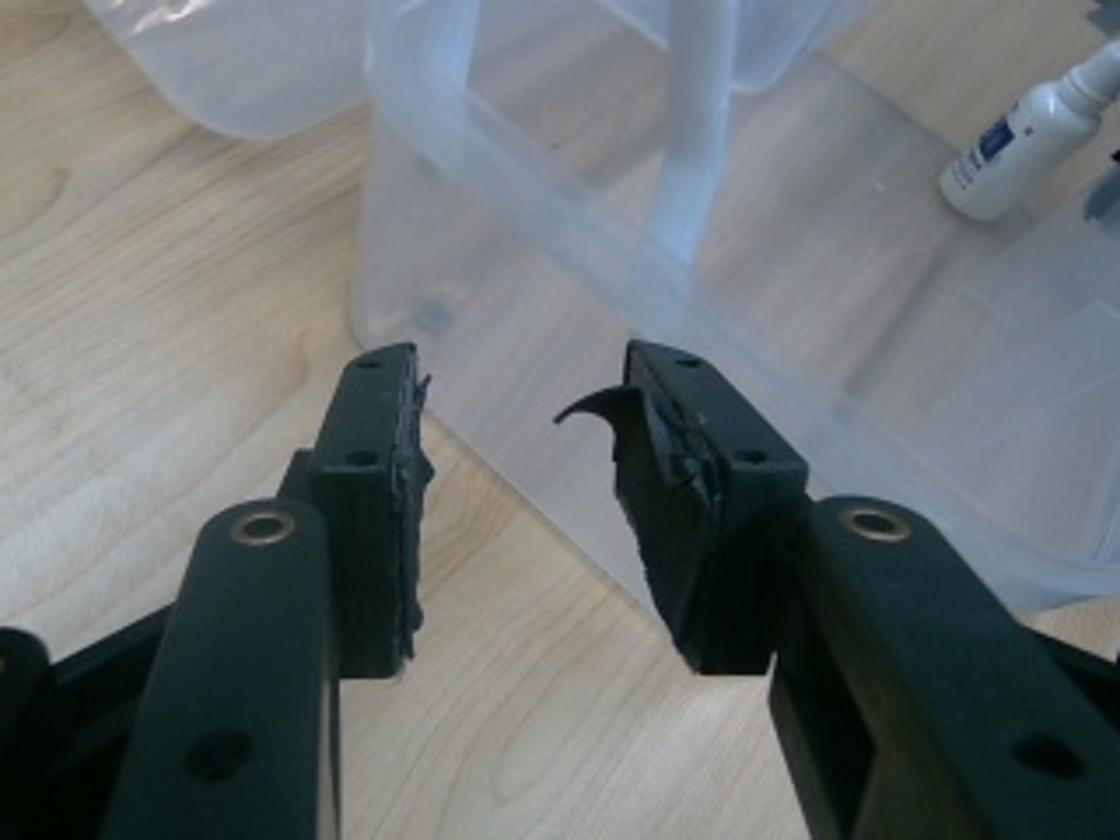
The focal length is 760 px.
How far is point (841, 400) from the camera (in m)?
0.13
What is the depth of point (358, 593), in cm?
8.3
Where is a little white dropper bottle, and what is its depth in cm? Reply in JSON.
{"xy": [1051, 124], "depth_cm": 29.6}
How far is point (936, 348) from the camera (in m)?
0.30
